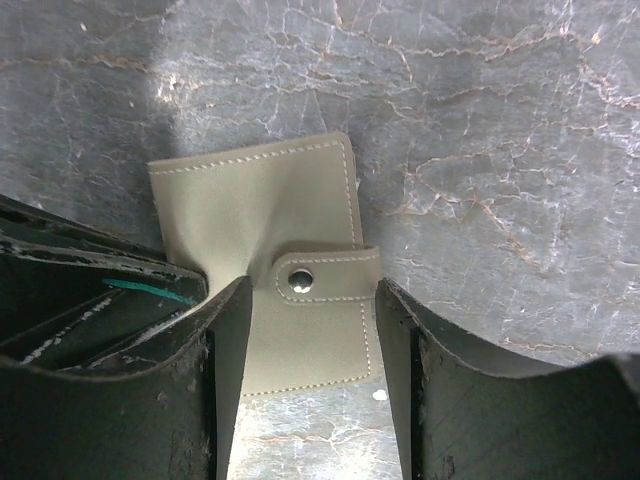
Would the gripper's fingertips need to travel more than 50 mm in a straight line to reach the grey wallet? No
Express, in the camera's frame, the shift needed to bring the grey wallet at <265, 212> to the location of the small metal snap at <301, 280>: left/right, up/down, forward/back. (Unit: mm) 14 mm right, 26 mm down, 3 mm forward
